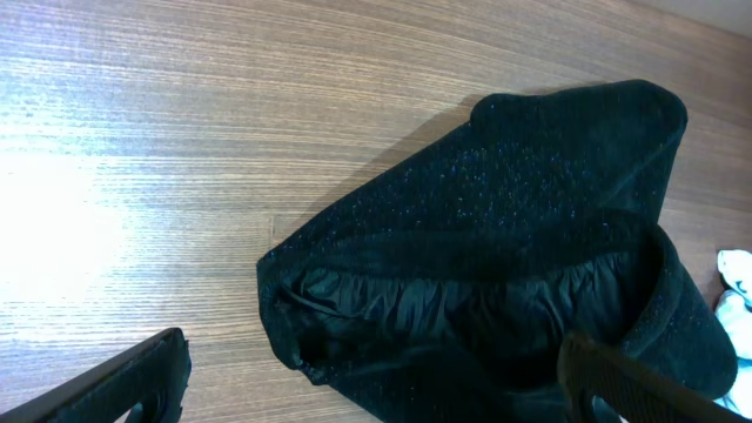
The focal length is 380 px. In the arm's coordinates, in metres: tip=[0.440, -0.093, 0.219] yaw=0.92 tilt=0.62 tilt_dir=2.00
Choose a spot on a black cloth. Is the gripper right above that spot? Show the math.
Black cloth: at (497, 248)
Where the gripper would land: (289, 278)
Gap right in the image ~ 0.172 m
Gap up in the image ~ 0.024 m
Image right, in the arm's axes = (cos(yaw), sin(yaw)) = (cos(0.92), sin(0.92)) = (0.606, 0.796)
Image up, in the arm's axes = (-sin(yaw), cos(yaw)) = (-0.796, 0.606)
Move = gap right * image right + gap up * image up = 0.172 * (0.606, 0.796) + 0.024 * (-0.796, 0.606) = (0.085, 0.151) m
New position = tip + move = (0.440, -0.093) + (0.085, 0.151) = (0.525, 0.058) m
Distance to move = sqrt(0.085**2 + 0.151**2) = 0.173 m
Lined up (within 0.02 m)? 0.173 >= 0.02, so no
